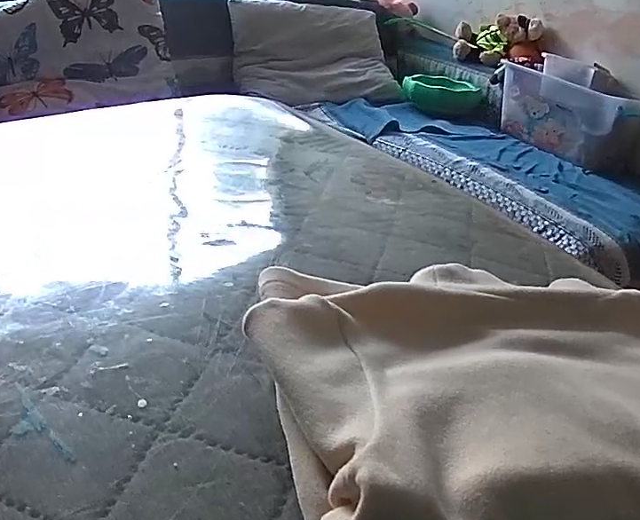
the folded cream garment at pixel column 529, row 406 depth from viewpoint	8.6 in
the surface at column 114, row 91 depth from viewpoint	75.2 in
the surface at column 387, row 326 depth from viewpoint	10.4 in
